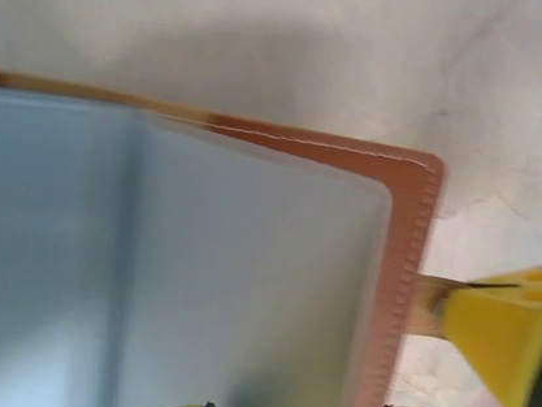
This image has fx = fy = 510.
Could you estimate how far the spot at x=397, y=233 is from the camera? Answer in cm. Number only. 12.4
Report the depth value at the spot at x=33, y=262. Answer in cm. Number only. 10.2
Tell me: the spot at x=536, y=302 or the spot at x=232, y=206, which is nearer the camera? spot at x=232, y=206
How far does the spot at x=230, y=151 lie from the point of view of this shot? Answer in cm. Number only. 9.3
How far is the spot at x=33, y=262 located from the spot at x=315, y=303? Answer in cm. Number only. 5.8
